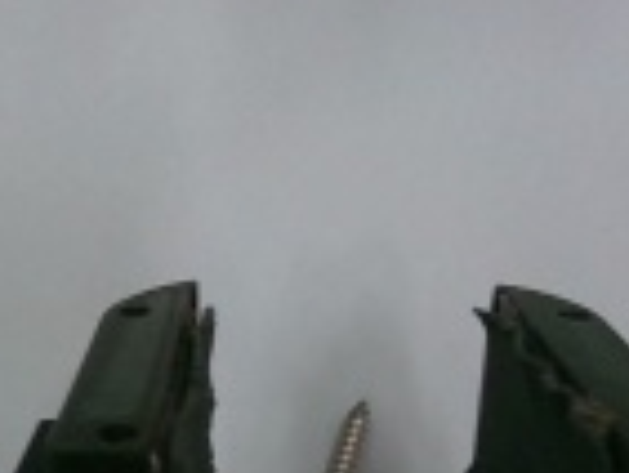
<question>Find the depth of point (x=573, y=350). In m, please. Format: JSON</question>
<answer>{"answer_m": 0.087}</answer>
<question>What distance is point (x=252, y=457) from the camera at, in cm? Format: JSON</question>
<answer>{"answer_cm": 12.6}</answer>
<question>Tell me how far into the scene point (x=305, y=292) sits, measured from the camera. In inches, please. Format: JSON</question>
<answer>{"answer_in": 5.4}</answer>
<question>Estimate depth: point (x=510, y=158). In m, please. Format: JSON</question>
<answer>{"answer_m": 0.153}</answer>
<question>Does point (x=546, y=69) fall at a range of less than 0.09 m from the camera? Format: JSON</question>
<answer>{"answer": false}</answer>
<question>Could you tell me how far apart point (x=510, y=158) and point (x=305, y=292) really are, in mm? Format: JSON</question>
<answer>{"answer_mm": 40}</answer>
